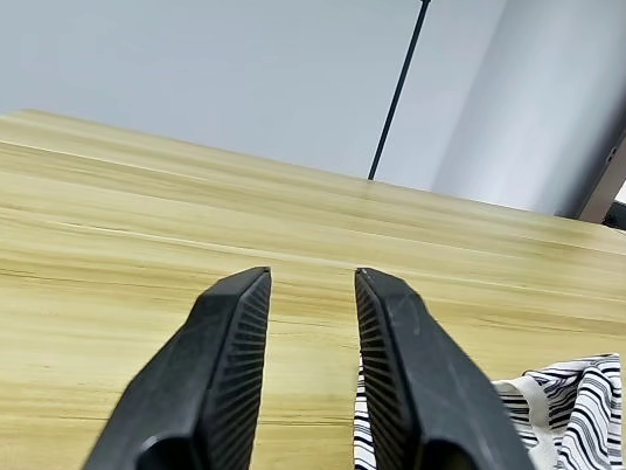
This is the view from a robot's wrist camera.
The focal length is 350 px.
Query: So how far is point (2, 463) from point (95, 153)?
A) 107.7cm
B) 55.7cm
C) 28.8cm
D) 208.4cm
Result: B) 55.7cm
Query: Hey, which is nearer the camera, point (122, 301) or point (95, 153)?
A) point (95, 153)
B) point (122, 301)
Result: B) point (122, 301)
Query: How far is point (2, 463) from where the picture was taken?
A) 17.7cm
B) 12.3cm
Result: A) 17.7cm
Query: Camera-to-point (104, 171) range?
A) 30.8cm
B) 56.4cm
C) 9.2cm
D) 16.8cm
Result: B) 56.4cm
